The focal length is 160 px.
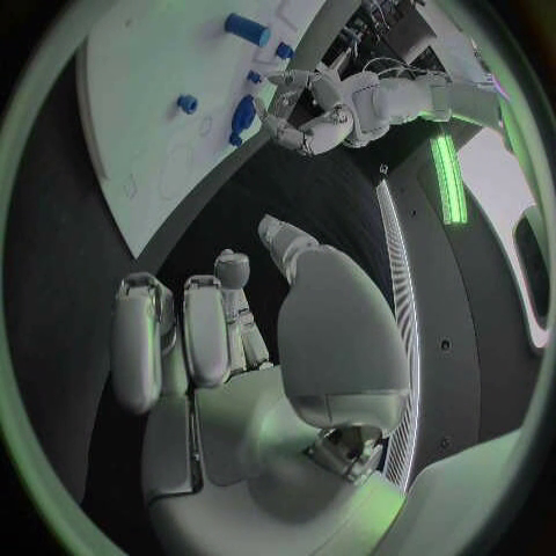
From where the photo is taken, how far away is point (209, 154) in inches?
8.29

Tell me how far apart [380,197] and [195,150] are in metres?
3.603

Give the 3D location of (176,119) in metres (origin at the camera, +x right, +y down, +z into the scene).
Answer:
(-0.096, -0.124, 0.105)

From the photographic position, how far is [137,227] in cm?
13.5

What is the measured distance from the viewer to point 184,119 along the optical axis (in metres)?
0.115

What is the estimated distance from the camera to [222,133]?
20.8 cm

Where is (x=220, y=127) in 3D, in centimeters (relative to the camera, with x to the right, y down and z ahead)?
(-8.2, -18.4, 19.0)

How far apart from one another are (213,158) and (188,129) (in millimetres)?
108

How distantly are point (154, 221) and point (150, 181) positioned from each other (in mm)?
58

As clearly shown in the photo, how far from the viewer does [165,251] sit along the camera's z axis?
0.824ft

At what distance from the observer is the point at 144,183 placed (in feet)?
0.374

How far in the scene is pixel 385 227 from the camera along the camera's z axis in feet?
7.861

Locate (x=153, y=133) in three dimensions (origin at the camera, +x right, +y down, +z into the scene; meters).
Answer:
(-0.106, -0.102, 0.090)

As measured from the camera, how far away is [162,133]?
0.331 ft

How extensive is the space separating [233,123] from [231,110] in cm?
2.7

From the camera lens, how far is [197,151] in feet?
0.574
